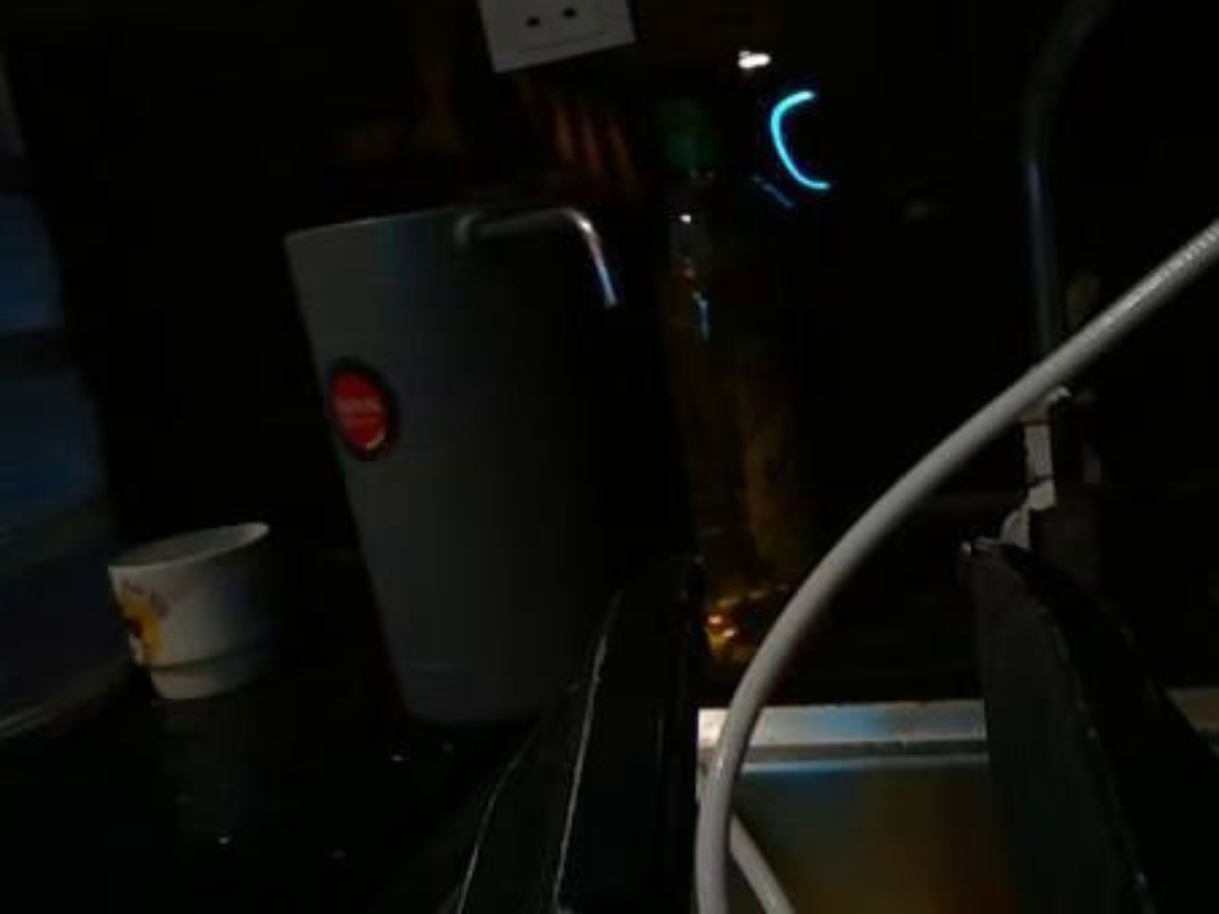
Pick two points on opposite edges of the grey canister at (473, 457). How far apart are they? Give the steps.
Physical size ≈ 12.4 cm
Endpoints: (349, 489), (603, 425)
Size in pixels = √((603 − 349)² + (489 − 425)²) = 262 px
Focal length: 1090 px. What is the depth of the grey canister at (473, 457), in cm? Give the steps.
Distance = focal length × physical size / size in pixels = 1090 × 12.4 / 262 = 51.6 cm
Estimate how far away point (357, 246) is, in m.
0.478
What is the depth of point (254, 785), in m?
0.499
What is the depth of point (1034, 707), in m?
0.087
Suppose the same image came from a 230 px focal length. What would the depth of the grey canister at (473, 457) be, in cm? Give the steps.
Distance = focal length × physical size / size in pixels = 230 × 12.4 / 262 = 10.9 cm
